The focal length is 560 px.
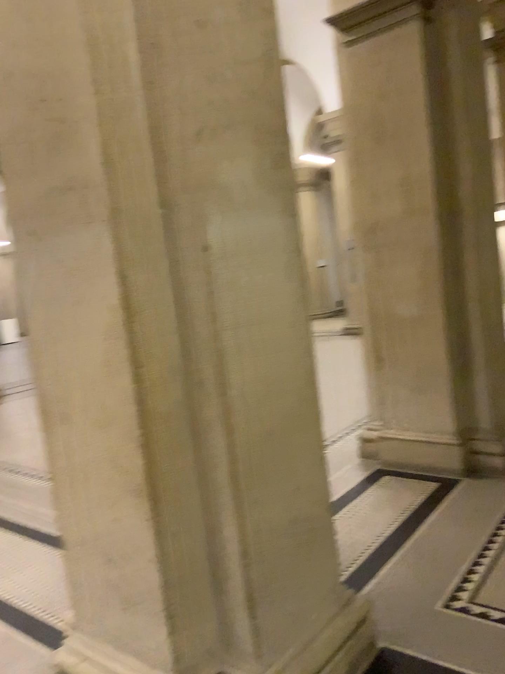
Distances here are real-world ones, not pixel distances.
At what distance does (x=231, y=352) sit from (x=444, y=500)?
7.52ft

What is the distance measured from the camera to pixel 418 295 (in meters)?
3.83

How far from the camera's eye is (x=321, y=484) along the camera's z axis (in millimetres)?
2162

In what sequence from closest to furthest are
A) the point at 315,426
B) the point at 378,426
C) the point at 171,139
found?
the point at 171,139
the point at 315,426
the point at 378,426

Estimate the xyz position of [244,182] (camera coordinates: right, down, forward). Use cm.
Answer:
(-3, -51, 185)

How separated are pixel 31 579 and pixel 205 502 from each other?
1816 mm

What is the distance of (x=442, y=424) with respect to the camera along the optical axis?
3.90 meters

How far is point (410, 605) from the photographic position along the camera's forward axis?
2.45 metres

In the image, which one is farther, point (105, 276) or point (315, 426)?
point (315, 426)

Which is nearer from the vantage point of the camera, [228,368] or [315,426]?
[228,368]

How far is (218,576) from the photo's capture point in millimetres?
1865

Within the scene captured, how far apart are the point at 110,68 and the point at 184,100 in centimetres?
24

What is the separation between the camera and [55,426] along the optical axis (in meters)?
1.97

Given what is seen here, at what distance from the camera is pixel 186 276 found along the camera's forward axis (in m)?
1.71

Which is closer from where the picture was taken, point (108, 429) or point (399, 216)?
point (108, 429)

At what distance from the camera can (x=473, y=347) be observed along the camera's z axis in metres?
3.83

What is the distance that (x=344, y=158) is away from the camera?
4.11 meters

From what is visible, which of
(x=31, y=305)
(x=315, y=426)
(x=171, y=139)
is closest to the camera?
(x=171, y=139)

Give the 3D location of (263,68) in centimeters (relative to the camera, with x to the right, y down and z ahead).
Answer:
(3, -93, 195)

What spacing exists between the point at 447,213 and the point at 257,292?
2387 millimetres

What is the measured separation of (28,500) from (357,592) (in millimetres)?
2708

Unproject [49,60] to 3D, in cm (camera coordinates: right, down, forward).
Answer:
(-61, -83, 168)

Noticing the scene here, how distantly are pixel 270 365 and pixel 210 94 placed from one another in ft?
2.94
